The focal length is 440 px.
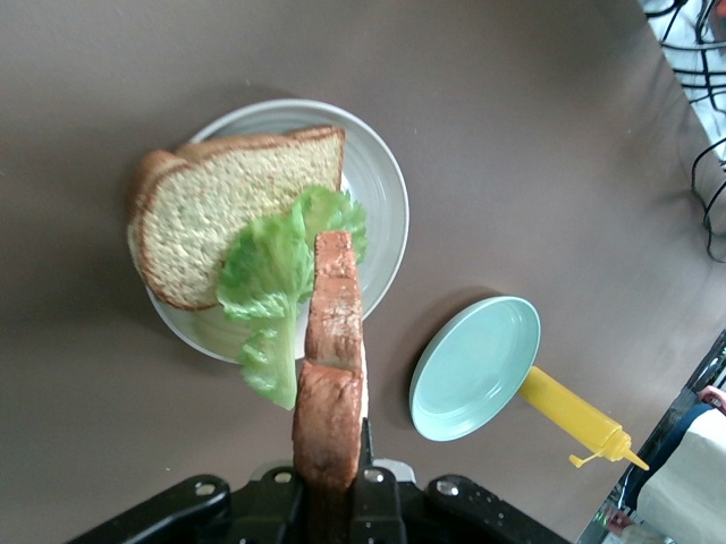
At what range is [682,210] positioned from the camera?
26.94 inches

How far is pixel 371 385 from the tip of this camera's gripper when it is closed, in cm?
30.6

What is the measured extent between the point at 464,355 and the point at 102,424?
0.37 metres

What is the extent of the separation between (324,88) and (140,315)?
0.20 metres

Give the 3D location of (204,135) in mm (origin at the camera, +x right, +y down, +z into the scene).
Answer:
(-93, -81, 252)

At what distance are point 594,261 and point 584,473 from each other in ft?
2.06

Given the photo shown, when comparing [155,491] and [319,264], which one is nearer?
[319,264]

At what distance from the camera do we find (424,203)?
397 millimetres

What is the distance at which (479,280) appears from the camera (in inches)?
19.15

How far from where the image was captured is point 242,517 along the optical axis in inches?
3.82

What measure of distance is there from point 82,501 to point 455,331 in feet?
1.22

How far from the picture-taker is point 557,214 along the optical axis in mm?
512

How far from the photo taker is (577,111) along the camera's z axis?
0.46 m

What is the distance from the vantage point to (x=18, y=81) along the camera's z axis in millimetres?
221

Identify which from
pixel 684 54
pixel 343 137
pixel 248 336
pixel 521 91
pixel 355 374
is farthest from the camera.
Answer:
pixel 684 54

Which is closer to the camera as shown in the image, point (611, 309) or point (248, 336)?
point (248, 336)

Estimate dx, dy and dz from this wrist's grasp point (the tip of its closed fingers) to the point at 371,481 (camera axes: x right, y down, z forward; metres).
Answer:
(0.011, -0.009, -0.049)

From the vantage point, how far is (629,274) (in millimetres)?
679

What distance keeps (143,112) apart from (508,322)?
436 millimetres

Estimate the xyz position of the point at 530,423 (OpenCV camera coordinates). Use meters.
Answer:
(0.266, 0.239, 0.713)

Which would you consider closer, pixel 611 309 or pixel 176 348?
pixel 176 348

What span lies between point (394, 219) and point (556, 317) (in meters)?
0.37

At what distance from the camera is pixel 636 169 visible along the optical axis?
0.56 m

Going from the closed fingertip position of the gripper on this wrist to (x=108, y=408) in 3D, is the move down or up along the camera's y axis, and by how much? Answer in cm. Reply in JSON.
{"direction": "down", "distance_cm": 3.5}

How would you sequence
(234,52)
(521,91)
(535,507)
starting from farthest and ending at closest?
1. (535,507)
2. (521,91)
3. (234,52)

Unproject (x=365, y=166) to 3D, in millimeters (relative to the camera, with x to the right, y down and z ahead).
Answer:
(-1, -82, 327)

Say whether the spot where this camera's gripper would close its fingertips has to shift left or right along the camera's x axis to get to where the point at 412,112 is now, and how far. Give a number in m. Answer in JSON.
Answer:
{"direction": "right", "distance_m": 0.047}
